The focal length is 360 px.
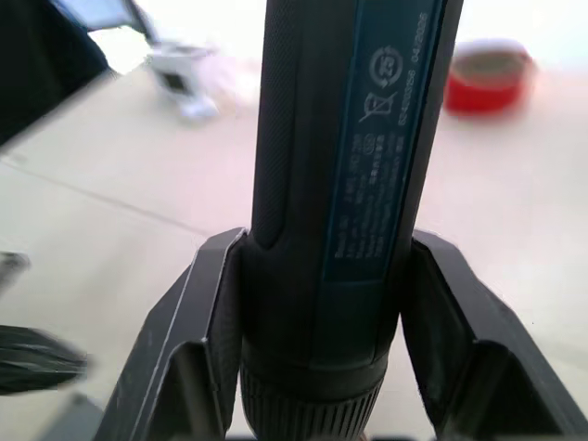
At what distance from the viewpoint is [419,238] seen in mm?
78

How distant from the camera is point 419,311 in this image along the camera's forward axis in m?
0.07

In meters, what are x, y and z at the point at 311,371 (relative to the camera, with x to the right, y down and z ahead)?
(0.004, 0.032, 0.078)

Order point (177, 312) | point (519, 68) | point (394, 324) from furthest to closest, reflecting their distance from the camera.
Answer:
point (519, 68)
point (394, 324)
point (177, 312)

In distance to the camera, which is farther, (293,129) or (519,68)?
(519,68)

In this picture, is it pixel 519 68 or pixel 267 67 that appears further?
pixel 519 68

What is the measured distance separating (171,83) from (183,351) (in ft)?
1.99

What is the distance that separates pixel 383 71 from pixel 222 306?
49 mm

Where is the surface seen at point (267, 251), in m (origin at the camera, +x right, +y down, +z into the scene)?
(-0.005, 0.006, 0.072)

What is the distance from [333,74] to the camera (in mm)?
58

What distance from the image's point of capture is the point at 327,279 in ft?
0.23

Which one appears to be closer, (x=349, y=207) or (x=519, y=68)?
(x=349, y=207)

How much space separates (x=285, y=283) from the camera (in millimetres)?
71

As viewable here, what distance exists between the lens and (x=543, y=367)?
0.186ft

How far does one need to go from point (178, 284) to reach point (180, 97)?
1.895ft

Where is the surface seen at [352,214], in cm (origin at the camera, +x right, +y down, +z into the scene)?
(1.0, -0.1, 6.4)

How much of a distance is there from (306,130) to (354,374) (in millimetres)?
54

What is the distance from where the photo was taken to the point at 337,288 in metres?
0.07

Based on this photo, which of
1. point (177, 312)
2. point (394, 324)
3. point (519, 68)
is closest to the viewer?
point (177, 312)

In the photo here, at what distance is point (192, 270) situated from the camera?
71 mm

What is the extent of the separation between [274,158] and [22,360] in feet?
0.65

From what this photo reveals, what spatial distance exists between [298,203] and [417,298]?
3.3 centimetres

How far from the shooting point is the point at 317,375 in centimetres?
7.8
